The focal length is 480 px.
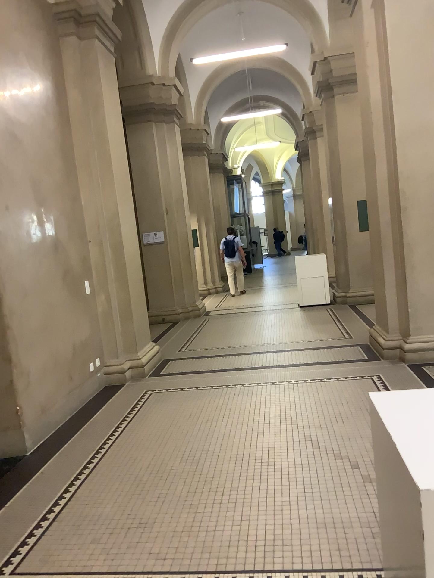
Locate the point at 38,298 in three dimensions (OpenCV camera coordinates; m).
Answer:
(-1.58, 0.14, 4.28)

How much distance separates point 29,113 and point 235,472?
3.60 meters

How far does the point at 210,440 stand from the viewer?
3.70 m

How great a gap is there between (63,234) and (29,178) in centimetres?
78

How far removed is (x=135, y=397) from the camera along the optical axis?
493 centimetres

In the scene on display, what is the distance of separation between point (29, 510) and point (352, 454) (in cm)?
209

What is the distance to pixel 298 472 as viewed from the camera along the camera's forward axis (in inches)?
120

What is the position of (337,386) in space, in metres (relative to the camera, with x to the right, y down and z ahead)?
(1.15, 0.99, 4.58)

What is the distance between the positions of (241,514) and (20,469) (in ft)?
5.99

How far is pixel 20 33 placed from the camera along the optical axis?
14.2 feet

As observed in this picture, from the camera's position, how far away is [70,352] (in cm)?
481

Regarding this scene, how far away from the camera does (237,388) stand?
4867 millimetres

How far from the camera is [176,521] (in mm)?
2670

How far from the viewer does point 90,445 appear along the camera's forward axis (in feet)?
12.7

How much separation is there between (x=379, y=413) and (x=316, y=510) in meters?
1.50

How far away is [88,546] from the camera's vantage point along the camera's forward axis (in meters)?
2.55

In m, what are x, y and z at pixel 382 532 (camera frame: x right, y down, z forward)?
(0.52, 0.79, 1.52)
